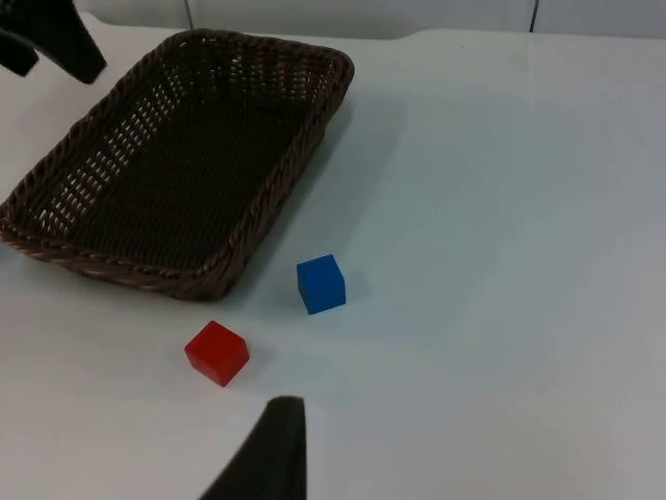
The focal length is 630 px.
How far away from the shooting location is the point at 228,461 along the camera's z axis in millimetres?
409

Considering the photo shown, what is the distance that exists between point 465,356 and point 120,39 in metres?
0.556

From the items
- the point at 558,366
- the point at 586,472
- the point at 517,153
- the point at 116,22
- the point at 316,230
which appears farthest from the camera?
the point at 116,22

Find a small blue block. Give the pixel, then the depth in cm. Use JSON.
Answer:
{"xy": [321, 284], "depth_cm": 46.2}

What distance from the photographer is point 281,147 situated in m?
0.594

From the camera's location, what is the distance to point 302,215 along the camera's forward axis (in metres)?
0.549

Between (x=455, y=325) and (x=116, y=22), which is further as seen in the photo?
(x=116, y=22)

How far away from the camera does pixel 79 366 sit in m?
0.460

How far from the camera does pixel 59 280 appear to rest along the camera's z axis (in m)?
0.512

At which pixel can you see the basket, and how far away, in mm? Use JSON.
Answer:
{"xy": [282, 199], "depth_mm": 515}

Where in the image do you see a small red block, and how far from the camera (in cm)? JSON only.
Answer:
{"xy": [216, 353], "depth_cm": 43.0}

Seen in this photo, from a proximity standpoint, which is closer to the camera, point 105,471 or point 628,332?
point 105,471

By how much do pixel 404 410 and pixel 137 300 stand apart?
0.223 metres

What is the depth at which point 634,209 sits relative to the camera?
1.760ft

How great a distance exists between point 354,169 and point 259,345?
20.4 cm

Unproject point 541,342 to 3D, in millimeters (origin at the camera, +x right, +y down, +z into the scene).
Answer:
(150, 53, 457)

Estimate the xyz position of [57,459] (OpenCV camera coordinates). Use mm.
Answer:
(-177, 124, 414)

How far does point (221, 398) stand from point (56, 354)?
5.13 inches

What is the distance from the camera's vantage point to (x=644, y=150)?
0.584 m

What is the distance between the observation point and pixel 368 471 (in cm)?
40.0
